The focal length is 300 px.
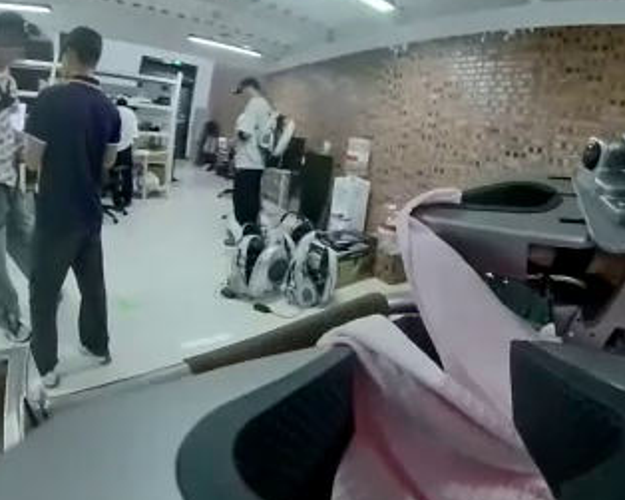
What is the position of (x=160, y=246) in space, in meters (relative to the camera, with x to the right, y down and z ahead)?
(-1.528, -0.004, 3.160)

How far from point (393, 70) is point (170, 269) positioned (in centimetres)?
287.9

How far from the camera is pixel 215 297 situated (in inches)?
93.92

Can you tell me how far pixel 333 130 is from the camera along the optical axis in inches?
149.56

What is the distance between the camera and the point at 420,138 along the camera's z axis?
8.508 ft

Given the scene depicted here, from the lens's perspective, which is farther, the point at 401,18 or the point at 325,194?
the point at 325,194

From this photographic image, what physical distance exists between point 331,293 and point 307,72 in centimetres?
359.5

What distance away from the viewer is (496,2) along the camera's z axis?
1676 millimetres

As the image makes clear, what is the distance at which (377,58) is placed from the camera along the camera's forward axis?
2977 mm

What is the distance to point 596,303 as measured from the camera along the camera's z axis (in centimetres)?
11.0

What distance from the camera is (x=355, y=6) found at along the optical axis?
9.251 feet

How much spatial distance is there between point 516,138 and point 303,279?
1934 millimetres

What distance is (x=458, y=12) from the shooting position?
79.55 inches

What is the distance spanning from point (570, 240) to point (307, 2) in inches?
161.49

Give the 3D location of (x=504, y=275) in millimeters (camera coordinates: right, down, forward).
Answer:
(100, 18, 140)

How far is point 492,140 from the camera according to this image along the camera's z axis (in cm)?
196.1

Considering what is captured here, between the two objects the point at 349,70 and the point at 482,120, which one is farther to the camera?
the point at 349,70

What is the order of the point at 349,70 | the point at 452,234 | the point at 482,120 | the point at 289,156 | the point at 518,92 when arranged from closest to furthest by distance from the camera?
the point at 452,234 < the point at 518,92 < the point at 482,120 < the point at 349,70 < the point at 289,156

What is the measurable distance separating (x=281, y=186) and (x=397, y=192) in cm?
176.6

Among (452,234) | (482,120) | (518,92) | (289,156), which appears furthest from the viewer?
(289,156)

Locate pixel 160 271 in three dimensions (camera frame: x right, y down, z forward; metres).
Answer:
(-1.294, 0.208, 2.689)

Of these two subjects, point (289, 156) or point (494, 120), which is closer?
point (494, 120)

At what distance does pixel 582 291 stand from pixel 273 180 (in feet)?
14.593
